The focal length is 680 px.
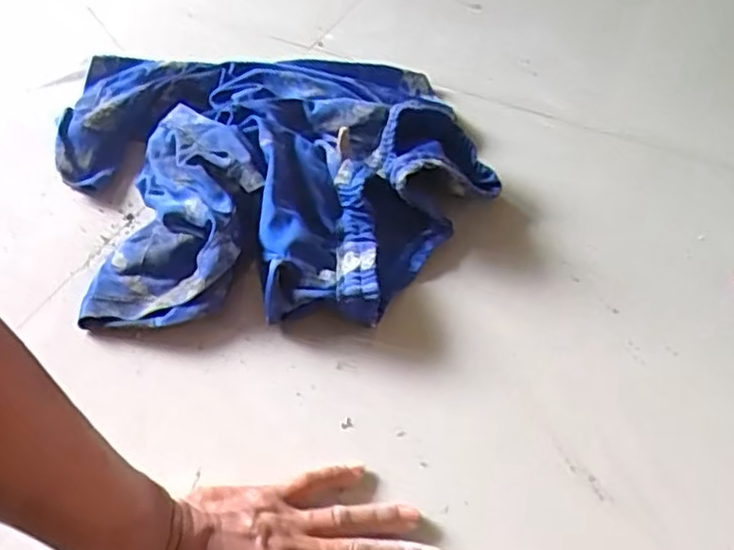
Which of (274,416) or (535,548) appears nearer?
(535,548)

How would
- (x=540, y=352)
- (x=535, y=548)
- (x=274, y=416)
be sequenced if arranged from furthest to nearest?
(x=540, y=352) → (x=274, y=416) → (x=535, y=548)

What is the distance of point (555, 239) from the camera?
22.21 inches

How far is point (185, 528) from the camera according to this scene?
1.166ft

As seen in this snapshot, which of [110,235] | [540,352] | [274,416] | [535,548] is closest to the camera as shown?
[535,548]

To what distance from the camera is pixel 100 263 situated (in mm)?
530

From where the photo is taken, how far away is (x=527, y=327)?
0.510 m

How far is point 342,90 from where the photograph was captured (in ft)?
2.134

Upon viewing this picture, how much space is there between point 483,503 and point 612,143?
1.286 ft

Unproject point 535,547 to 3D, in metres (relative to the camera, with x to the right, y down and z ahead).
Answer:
(0.099, 0.161, 0.404)

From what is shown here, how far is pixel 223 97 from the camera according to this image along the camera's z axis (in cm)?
62.9

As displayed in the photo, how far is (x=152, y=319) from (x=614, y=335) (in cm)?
33.8

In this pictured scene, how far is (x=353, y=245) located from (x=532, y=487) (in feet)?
0.698

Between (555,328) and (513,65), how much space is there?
0.383 m

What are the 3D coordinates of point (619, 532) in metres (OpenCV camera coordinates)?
(0.151, 0.155, 0.415)

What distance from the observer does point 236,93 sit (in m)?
0.617

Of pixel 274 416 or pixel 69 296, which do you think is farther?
pixel 69 296

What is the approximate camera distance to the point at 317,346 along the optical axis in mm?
489

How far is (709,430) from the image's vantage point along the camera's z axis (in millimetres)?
467

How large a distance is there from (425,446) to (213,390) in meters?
0.148

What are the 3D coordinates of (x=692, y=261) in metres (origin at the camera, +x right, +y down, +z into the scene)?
(0.261, -0.011, 0.555)

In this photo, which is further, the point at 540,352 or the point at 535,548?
the point at 540,352

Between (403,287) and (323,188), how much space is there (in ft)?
0.361
